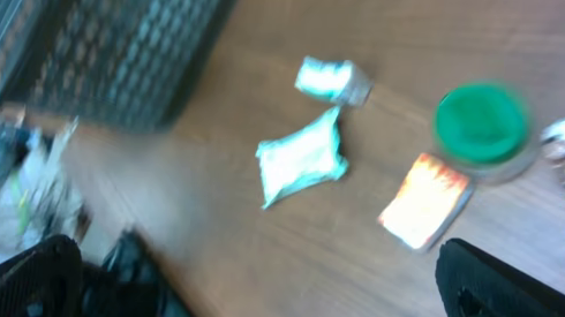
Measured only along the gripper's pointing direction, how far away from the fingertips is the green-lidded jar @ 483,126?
about 18.7 centimetres

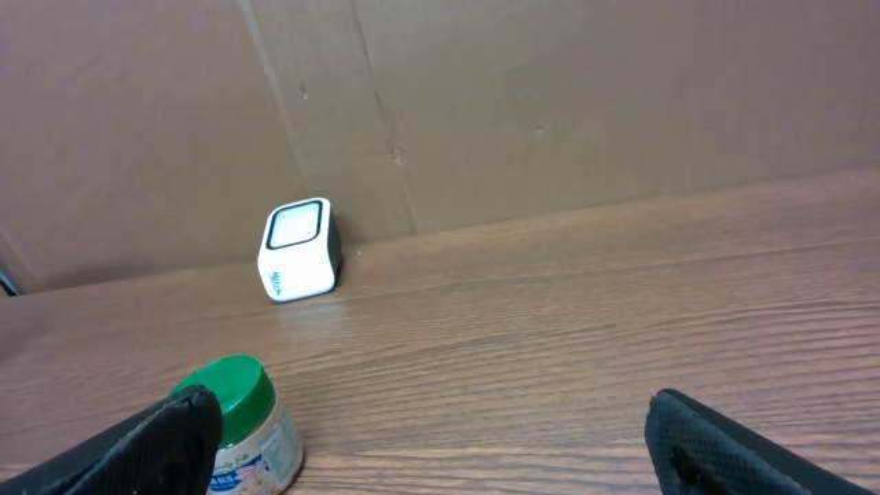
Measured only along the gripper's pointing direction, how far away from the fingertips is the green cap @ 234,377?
about 15.8 centimetres

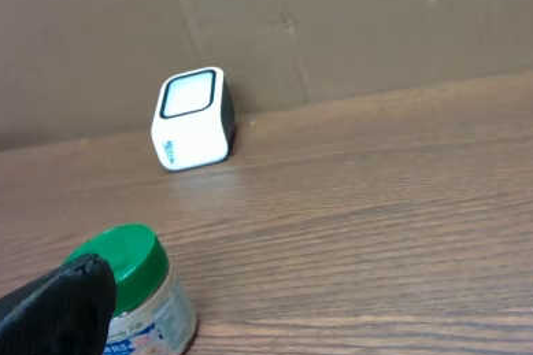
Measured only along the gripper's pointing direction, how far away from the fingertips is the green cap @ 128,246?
about 15.8 centimetres

